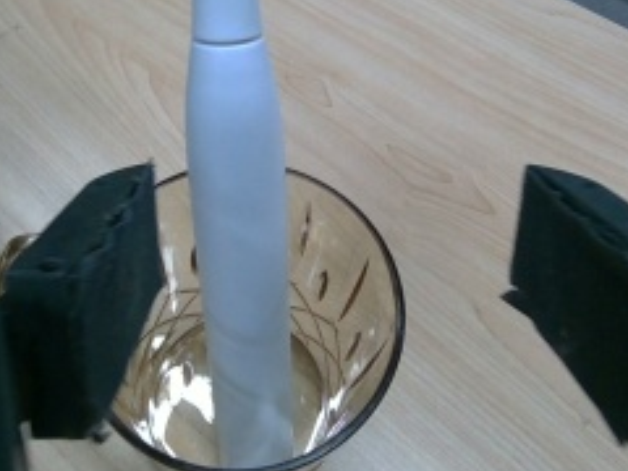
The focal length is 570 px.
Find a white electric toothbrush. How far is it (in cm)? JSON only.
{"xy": [234, 124], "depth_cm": 12.1}
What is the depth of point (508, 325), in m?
0.24
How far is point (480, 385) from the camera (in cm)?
22.5
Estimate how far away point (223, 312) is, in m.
0.14
